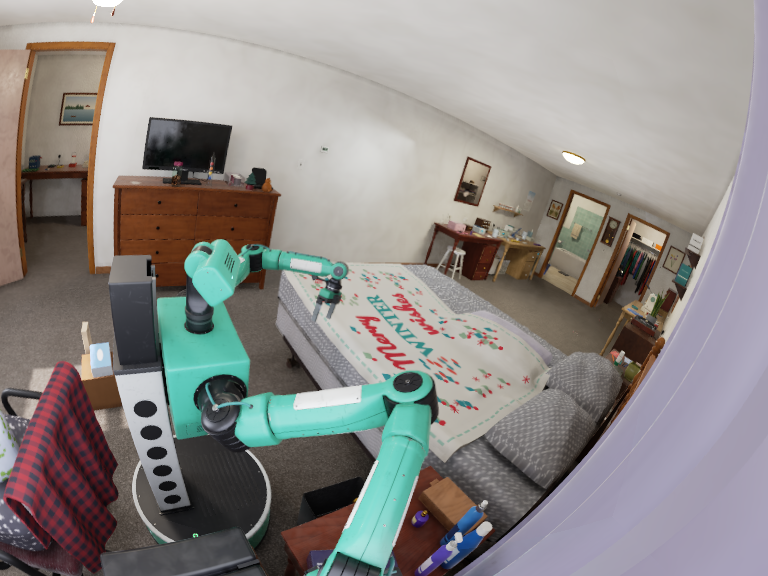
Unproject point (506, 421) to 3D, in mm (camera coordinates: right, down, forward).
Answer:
(473, 516, 1179)

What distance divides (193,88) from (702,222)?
603.6 centimetres

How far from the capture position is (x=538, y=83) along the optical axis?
1730mm

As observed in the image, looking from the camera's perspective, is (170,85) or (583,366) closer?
(583,366)

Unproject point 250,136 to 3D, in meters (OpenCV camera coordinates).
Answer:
(-1.272, -1.444, 2.828)

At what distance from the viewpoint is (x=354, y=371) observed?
1.57 metres

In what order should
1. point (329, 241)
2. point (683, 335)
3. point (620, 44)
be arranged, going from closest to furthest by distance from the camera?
point (683, 335) → point (620, 44) → point (329, 241)

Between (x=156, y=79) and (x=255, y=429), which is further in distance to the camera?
(x=156, y=79)

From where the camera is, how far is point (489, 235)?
17.451 ft

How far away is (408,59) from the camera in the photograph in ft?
7.05

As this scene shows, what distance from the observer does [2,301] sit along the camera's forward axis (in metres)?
1.52

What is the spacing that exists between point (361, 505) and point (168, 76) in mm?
3248

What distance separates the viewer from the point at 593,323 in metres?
5.21

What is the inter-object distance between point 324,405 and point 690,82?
5.623ft

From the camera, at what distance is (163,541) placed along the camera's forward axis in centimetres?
77.6

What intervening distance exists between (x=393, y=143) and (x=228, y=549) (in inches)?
160.19

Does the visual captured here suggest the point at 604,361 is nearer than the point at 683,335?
No

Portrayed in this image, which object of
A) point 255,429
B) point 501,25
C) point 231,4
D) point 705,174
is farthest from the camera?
point 705,174

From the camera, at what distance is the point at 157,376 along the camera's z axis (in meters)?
0.66

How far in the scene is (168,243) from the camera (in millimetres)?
2391

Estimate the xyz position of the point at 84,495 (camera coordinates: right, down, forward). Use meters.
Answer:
(-0.742, 0.514, 0.485)

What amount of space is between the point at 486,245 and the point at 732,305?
527.8 centimetres

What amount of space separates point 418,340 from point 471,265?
3.78m
